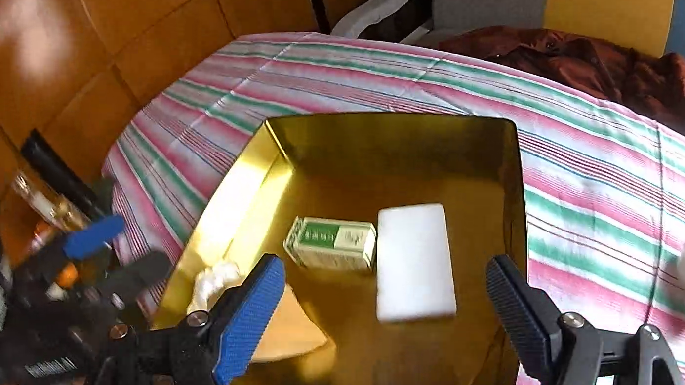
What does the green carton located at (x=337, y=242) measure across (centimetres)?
Width-wise, the green carton located at (x=337, y=242) comes in at 4.4 centimetres.
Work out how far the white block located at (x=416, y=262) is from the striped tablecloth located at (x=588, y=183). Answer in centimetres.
Between the white block located at (x=416, y=262) and the striped tablecloth located at (x=588, y=183), the distance is 19.7 centimetres.
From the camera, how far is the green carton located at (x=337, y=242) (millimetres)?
In this image, the depth of the green carton located at (x=337, y=242) is roughly 234 millimetres.
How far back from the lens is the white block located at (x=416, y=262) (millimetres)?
The range from the camera to the white block located at (x=416, y=262) is 223 millimetres.
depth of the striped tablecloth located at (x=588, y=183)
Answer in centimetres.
In camera coordinates, the striped tablecloth located at (x=588, y=183) has a depth of 25.9 centimetres.
